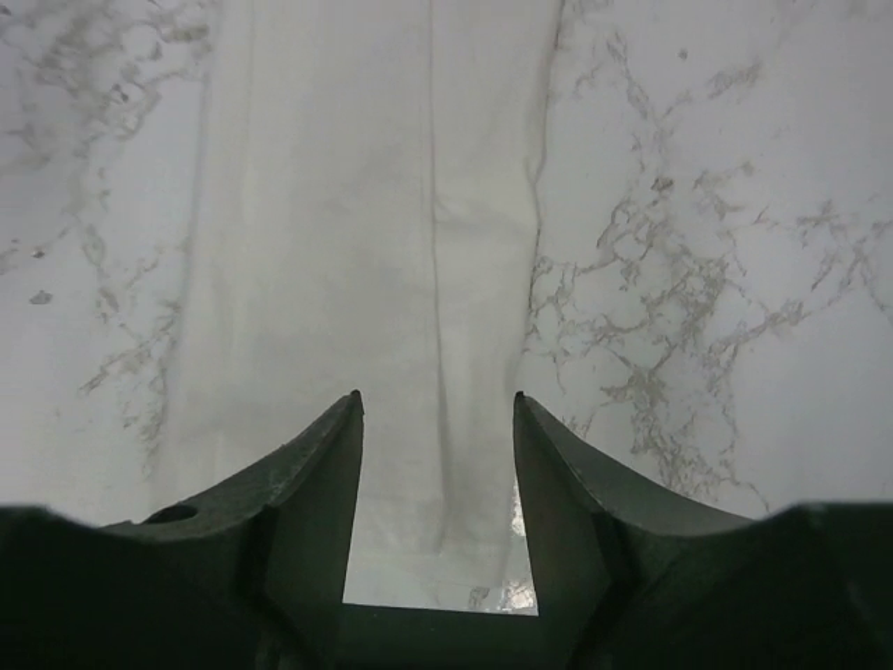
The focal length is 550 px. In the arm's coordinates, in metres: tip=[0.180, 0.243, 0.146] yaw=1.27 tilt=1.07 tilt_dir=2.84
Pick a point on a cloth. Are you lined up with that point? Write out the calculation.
Cloth: at (364, 240)
Where the gripper would land, going straight down: (442, 430)
Error right in the image ~ -0.039 m
Error up in the image ~ 0.099 m
Image right, in the arm's axes = (cos(yaw), sin(yaw)) = (cos(1.27), sin(1.27)) = (0.296, 0.955)
Image up, in the arm's axes = (-sin(yaw), cos(yaw)) = (-0.955, 0.296)
Move = error right * image right + error up * image up = -0.039 * (0.296, 0.955) + 0.099 * (-0.955, 0.296) = (-0.106, -0.008) m
Target = tip + move = (0.180, 0.243) + (-0.106, -0.008) = (0.074, 0.235) m
Distance to move = sqrt((-0.106)**2 + (-0.008)**2) = 0.106 m
Lined up (within 0.02 m)? 0.106 >= 0.02, so no
